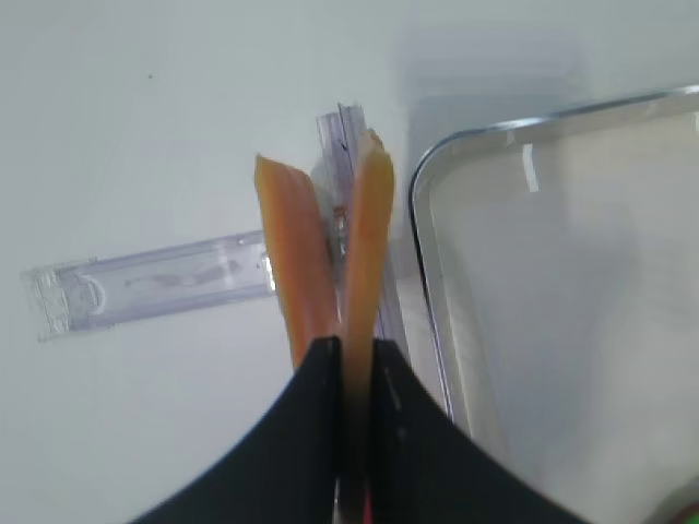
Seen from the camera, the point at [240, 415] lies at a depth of 11.2 inches.
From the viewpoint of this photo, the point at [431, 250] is 10.3 inches away.
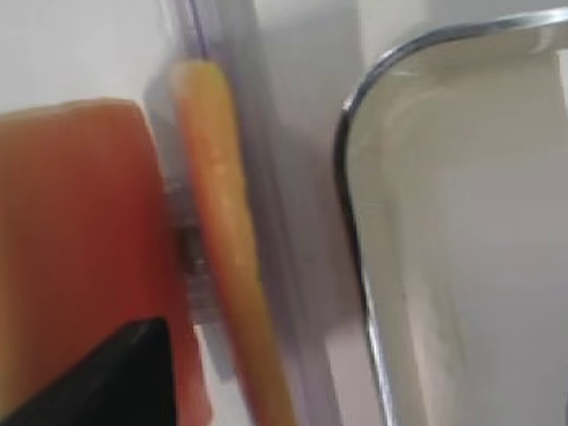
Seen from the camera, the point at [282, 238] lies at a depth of 8.0 inches.
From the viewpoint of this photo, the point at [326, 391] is 8.4 inches away.
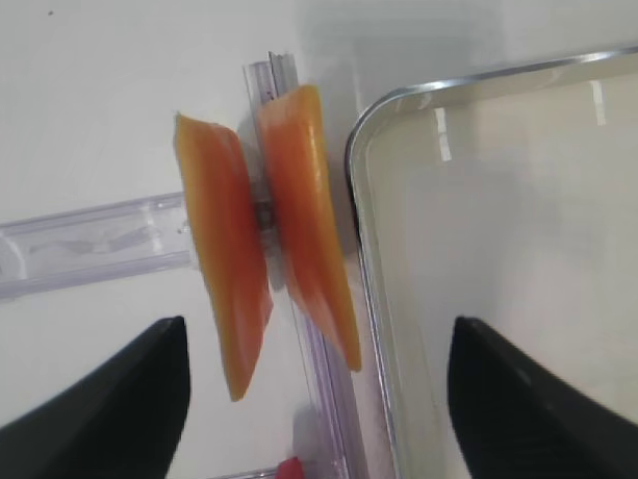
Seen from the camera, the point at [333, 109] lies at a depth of 8.9 inches.
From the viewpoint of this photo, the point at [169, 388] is 4.2 inches away.
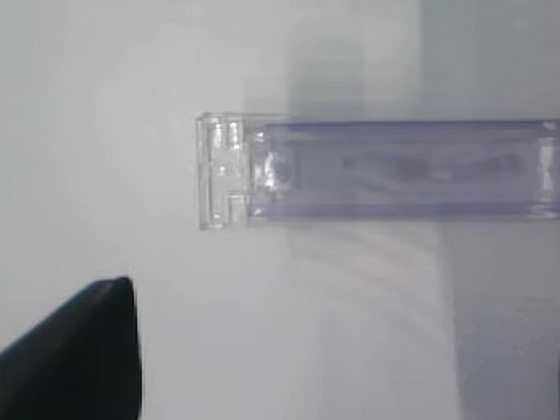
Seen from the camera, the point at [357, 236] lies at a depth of 10.8 inches.
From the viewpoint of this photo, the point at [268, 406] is 11.5 inches away.
